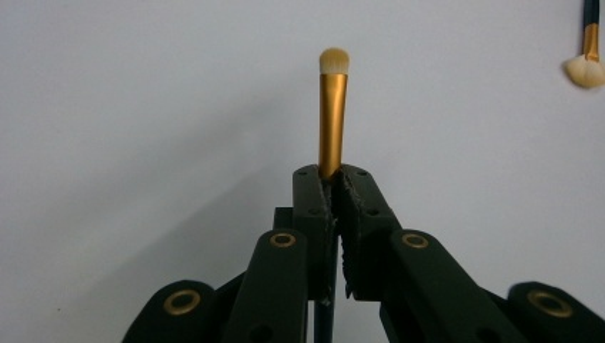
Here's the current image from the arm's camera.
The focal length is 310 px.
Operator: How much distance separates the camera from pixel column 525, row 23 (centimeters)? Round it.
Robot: roughly 22 cm
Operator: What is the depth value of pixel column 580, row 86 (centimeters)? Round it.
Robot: roughly 21 cm
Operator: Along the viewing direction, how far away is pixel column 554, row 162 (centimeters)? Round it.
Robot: roughly 19 cm
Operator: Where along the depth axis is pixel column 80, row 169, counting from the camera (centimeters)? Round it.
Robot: roughly 15 cm
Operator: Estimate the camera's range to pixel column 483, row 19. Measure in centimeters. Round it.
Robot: roughly 22 cm
